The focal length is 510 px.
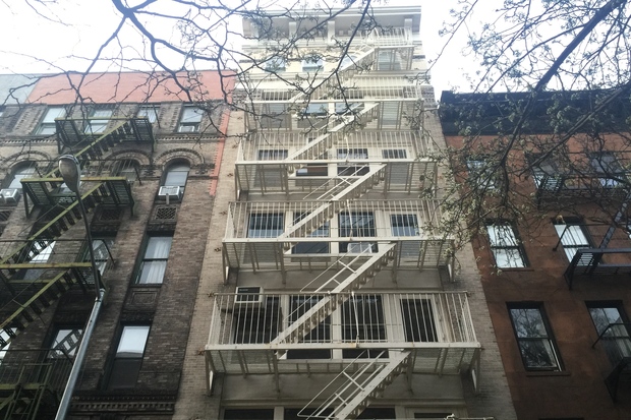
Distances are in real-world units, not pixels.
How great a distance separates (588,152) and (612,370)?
5.35 meters

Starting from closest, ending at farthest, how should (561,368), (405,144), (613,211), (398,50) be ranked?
(561,368) < (613,211) < (405,144) < (398,50)

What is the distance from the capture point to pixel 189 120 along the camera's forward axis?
69.9 ft

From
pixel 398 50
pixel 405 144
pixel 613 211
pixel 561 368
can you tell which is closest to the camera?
pixel 561 368

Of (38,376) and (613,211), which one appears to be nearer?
(38,376)

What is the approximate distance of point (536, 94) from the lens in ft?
29.2

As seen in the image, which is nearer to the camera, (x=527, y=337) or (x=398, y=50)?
(x=527, y=337)

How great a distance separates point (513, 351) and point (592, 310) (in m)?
2.75

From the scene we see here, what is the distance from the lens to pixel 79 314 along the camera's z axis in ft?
46.3

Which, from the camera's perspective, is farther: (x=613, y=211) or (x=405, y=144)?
(x=405, y=144)

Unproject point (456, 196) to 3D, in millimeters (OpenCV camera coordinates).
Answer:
(4598, -432, 16734)

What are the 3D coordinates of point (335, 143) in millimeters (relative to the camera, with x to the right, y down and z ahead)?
(710, -2367, 18359)

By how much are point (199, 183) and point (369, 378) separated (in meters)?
9.67

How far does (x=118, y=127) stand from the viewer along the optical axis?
63.3 ft

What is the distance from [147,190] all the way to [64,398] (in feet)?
31.7

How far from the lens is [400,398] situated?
39.5 feet

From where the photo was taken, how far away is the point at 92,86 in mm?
23750

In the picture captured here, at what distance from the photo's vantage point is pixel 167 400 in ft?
39.9

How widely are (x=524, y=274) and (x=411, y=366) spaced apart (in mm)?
4756

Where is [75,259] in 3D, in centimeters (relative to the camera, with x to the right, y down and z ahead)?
(-712, 148, 1525)

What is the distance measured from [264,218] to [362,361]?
6.53 m

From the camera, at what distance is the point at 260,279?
48.5ft

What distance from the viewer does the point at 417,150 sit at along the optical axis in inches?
702
